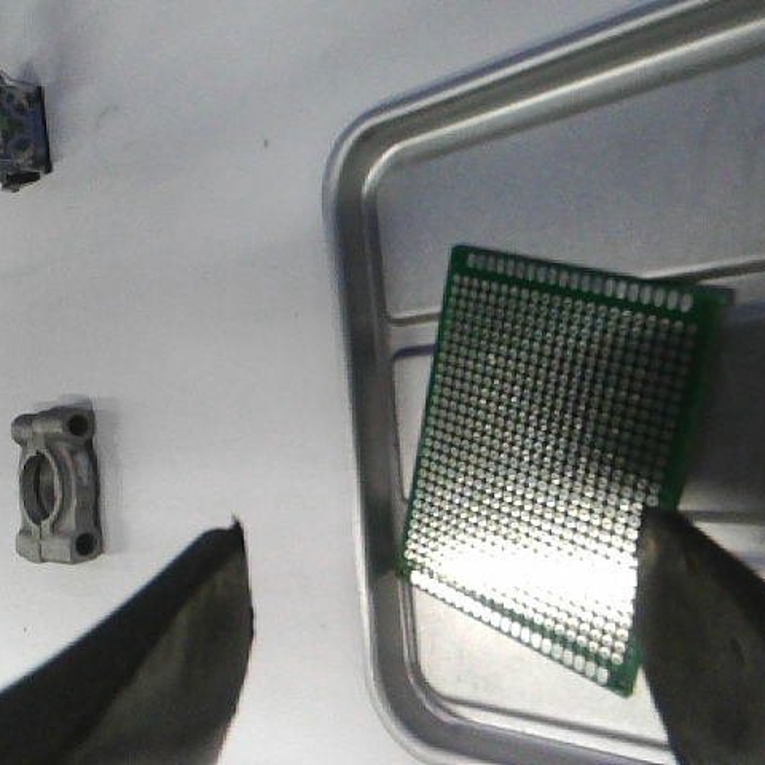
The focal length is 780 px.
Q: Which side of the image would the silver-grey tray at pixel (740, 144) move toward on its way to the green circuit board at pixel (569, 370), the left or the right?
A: Left
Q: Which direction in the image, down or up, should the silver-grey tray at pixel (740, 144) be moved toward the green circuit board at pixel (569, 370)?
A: Down
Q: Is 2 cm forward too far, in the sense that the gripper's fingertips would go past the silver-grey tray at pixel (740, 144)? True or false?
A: False
